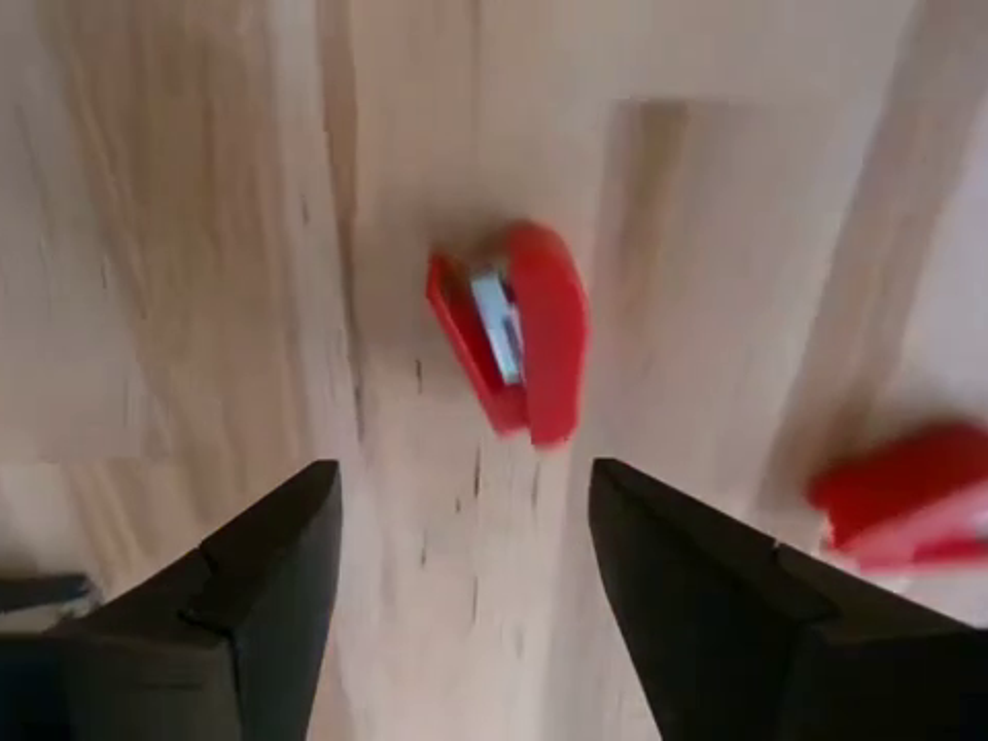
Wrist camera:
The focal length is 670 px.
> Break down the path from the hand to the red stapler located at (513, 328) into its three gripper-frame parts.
The fingertips need to go 8 mm to the right, 22 mm up and 17 mm forward.
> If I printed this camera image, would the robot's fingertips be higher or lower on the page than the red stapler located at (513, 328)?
The robot's fingertips are lower in the camera image.
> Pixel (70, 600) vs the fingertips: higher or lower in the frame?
Pixel (70, 600) is lower in the frame.
